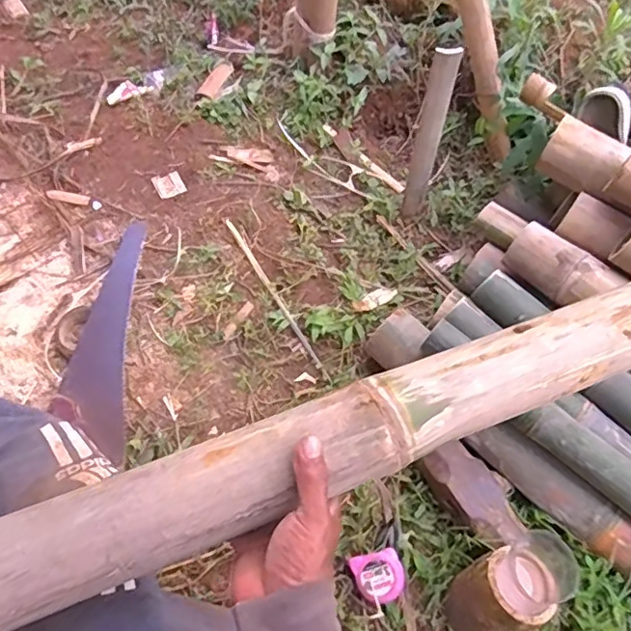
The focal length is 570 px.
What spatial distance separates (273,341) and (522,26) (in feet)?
2.351

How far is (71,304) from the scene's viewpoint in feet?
2.968

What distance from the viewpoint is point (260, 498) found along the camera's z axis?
1.420ft

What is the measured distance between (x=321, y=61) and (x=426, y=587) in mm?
993

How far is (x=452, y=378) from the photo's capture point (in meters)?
0.472

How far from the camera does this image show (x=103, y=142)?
112.7 cm

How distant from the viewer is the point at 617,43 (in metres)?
1.004

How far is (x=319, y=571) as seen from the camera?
401 mm

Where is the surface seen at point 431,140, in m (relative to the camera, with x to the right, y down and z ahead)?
(0.185, -0.278, 0.901)

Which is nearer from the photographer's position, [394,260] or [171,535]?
[171,535]

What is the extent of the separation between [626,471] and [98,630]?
58.3 centimetres

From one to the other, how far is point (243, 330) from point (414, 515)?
1.224 ft

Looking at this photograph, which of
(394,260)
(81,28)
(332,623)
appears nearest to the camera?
(332,623)

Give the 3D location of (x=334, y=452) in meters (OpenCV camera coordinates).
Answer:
(0.015, 0.108, 0.444)

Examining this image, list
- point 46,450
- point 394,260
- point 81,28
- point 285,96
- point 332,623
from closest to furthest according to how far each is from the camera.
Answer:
point 332,623 < point 46,450 < point 394,260 < point 285,96 < point 81,28

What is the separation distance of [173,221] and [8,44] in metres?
0.714

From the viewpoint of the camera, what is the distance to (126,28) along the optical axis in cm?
135.3

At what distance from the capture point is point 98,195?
3.436ft

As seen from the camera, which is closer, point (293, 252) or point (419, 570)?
point (419, 570)

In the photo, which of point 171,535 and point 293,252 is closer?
point 171,535

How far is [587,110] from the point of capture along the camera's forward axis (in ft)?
3.245

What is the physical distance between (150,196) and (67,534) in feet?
2.498

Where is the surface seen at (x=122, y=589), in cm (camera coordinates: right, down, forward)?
(-16.8, 23.7, 49.2)
